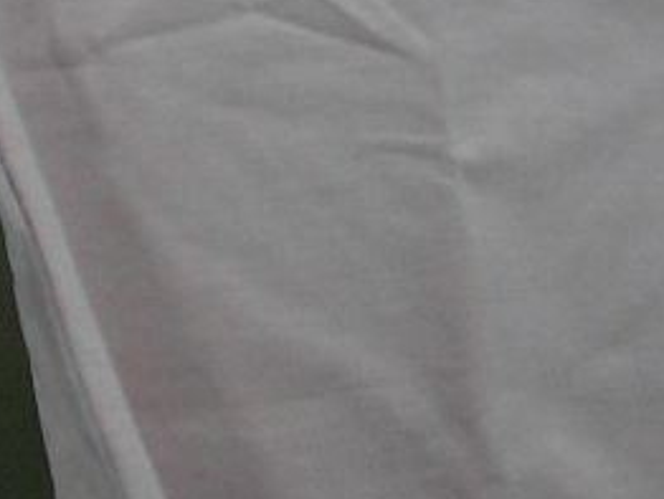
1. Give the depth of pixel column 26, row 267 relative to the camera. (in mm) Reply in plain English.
Looks like 186 millimeters.
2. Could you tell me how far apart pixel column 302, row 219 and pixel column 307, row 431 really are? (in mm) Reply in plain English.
About 36 millimeters, straight-line.
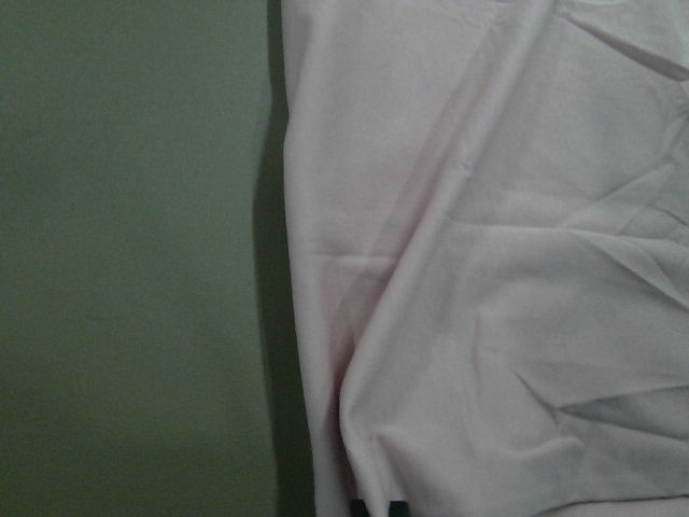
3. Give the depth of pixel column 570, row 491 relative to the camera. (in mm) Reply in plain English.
Looks like 192 millimeters.
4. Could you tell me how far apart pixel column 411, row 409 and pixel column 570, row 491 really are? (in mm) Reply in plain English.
About 73 millimeters, straight-line.
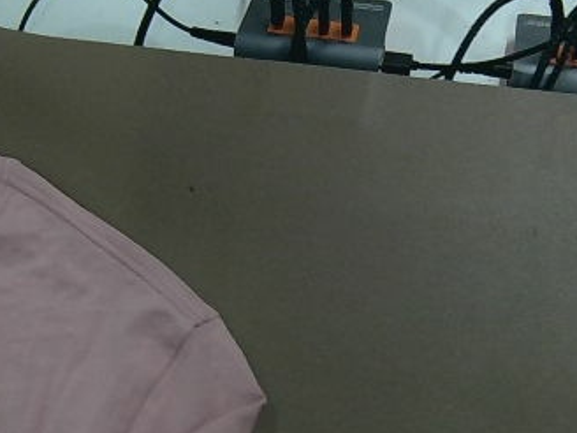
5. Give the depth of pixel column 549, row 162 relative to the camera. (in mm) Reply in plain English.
Looks like 391 millimeters.
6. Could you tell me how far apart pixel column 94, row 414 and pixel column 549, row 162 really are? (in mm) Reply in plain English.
About 244 millimeters, straight-line.
